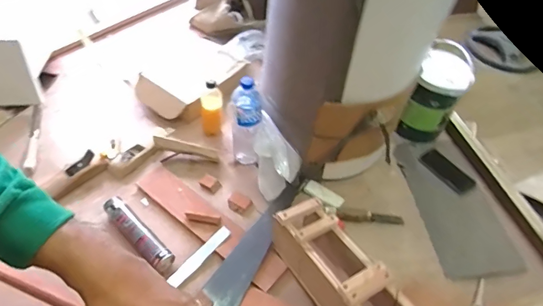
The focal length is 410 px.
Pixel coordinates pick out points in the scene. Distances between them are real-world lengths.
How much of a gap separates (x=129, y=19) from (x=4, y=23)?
39.3 centimetres

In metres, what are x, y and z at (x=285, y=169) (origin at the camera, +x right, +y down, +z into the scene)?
(0.034, 0.040, 0.990)

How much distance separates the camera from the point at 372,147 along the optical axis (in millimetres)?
1017

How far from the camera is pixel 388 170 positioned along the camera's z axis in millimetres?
1104

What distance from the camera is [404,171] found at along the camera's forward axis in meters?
1.142

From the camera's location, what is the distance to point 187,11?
156.4 cm

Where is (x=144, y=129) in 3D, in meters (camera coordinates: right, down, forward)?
(-0.355, -0.067, 1.149)

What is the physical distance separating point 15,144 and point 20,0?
0.696 metres

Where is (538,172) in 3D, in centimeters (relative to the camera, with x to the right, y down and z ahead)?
(103.4, 7.4, 159.1)

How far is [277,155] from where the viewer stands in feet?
3.297

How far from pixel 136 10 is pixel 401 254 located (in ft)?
4.071

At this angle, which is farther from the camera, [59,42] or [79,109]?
[59,42]

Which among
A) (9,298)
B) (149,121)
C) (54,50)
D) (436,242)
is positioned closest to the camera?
(9,298)

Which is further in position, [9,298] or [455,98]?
[455,98]

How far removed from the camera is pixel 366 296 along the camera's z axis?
0.728 m

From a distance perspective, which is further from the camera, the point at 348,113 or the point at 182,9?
the point at 182,9

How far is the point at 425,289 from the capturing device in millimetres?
919

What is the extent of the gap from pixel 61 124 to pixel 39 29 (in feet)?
1.427

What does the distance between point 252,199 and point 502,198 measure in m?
0.672

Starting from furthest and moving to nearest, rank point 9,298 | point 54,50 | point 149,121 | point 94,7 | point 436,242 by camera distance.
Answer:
1. point 94,7
2. point 54,50
3. point 149,121
4. point 436,242
5. point 9,298

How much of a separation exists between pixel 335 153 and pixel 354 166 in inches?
5.86

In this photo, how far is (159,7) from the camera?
156.4 centimetres

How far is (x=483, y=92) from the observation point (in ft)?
5.554
